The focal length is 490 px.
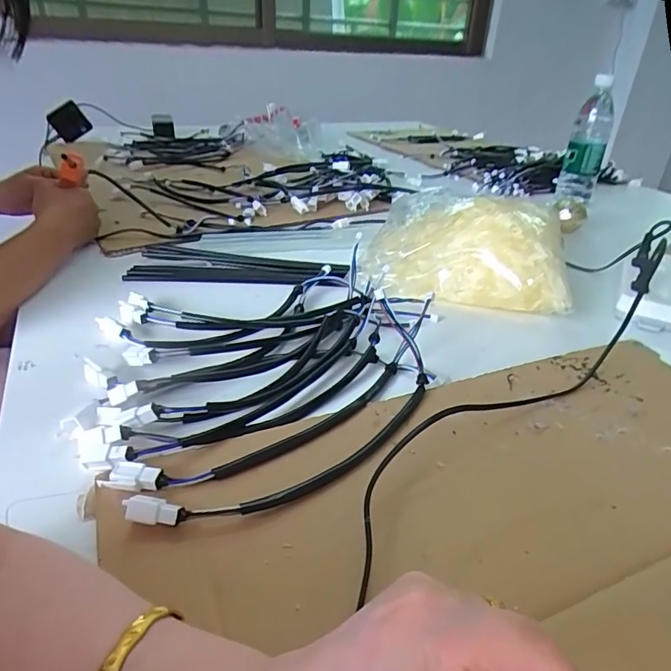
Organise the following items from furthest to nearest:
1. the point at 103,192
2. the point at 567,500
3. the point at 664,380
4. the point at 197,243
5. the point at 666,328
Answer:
the point at 103,192, the point at 197,243, the point at 666,328, the point at 664,380, the point at 567,500

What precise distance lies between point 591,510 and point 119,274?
550 millimetres

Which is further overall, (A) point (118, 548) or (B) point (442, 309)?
(B) point (442, 309)

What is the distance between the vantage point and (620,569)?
289mm

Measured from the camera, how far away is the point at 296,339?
0.486 meters

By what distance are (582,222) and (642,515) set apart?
24.43 inches

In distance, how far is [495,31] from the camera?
2399mm

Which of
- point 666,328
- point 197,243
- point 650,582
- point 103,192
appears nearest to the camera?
point 650,582

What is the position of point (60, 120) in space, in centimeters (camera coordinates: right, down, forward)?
(-75.0, -58.7, 134.1)

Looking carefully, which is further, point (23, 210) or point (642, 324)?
point (23, 210)

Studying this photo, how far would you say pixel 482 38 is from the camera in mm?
2426

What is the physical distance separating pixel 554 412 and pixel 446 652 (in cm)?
30.0

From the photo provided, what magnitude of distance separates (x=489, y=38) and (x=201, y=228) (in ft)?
7.748

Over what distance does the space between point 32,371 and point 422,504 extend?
0.356m

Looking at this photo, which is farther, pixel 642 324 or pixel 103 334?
pixel 642 324

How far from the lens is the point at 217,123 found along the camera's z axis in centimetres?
150.2

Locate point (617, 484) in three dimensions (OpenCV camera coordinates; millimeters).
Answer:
(198, 105, 344)

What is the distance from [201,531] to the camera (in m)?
0.294

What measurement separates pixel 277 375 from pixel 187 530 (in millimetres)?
164

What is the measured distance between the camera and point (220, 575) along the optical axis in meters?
0.280

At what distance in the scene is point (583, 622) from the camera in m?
0.262

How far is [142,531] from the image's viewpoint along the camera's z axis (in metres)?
0.290

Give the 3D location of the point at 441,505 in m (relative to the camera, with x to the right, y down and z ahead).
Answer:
(0.069, 0.111, 0.322)
